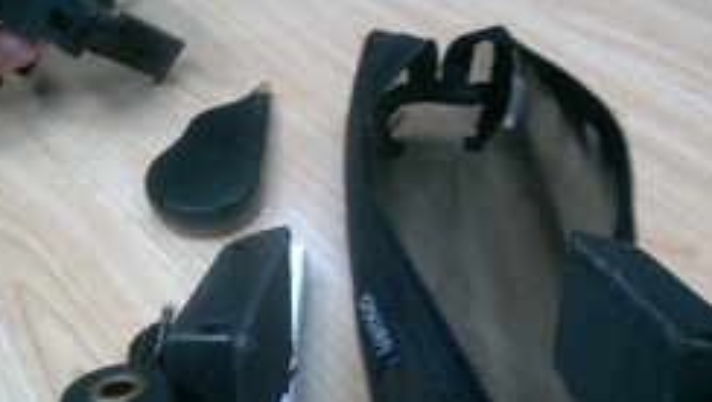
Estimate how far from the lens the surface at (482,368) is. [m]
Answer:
Approximately 0.224 m.
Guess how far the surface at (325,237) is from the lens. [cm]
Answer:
Roughly 26.9 cm from the viewpoint.
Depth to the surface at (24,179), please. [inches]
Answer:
The depth is 11.3 in.
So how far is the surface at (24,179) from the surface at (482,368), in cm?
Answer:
My estimate is 21.6 cm.
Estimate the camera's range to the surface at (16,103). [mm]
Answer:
Depth: 326 mm.
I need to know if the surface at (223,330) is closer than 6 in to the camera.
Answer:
yes
